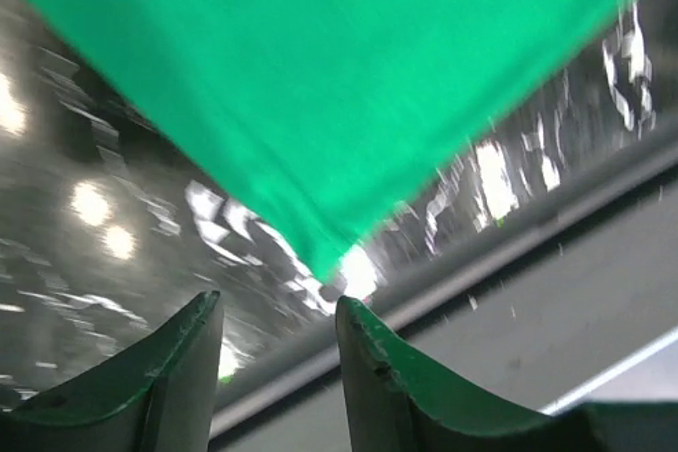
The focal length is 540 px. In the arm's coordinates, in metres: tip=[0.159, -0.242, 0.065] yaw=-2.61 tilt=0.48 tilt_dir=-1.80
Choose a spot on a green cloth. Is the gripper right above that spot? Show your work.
Green cloth: at (321, 48)
Spot straight below the gripper: (228, 217)
Error right in the image ≈ 0.032 m
Error up in the image ≈ 0.058 m
Image right, in the arm's axes = (cos(yaw), sin(yaw)) = (cos(-2.61), sin(-2.61)) = (-0.862, -0.507)
Image up, in the arm's axes = (-sin(yaw), cos(yaw)) = (0.507, -0.862)
Move = error right × image right + error up × image up = 0.032 × (-0.862, -0.507) + 0.058 × (0.507, -0.862) = (0.002, -0.066) m
New position = tip + move = (0.159, -0.242) + (0.002, -0.066) = (0.161, -0.308) m
Length of the move = √(0.002² + (-0.066)²) = 0.066 m
Lined up (within 0.02 m)? 0.066 ≥ 0.02, so no
